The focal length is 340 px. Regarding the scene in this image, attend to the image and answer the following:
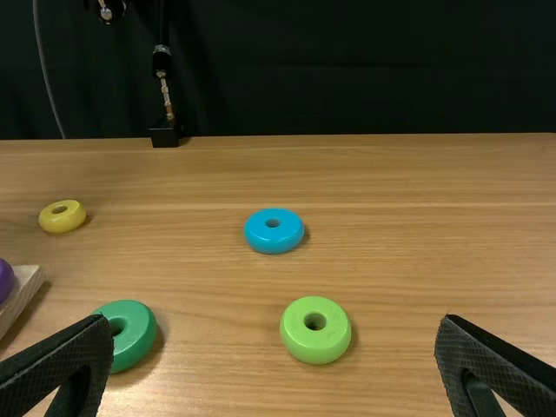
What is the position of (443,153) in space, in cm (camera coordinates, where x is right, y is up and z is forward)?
(26.9, 8.9, 52.8)

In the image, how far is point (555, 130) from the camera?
65.8cm

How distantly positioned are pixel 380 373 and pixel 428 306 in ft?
0.264

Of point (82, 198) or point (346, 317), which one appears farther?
point (82, 198)

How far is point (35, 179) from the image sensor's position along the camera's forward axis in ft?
1.659

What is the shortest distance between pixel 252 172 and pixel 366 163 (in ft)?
0.563

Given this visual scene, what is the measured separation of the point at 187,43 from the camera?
63.5 centimetres

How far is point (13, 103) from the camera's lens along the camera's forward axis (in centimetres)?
70.5

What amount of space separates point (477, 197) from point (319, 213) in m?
0.204

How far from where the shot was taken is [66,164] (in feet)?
1.781

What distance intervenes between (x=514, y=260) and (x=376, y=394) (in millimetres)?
210

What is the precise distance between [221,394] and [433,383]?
146mm

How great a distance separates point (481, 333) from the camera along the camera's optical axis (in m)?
0.078

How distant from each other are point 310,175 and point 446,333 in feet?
1.319

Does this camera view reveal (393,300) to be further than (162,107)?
No

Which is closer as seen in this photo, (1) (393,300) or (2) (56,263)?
(1) (393,300)

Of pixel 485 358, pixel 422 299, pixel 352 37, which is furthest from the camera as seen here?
pixel 352 37

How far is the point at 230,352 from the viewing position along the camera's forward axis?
0.839ft

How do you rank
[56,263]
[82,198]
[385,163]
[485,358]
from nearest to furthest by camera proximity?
[485,358] → [56,263] → [82,198] → [385,163]

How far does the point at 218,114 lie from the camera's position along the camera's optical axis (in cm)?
70.0

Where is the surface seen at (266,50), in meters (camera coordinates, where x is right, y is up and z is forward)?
(-0.012, 0.299, 0.631)

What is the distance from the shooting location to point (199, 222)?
397 mm

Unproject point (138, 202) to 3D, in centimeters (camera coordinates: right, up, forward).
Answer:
(-17.5, 0.9, 43.9)
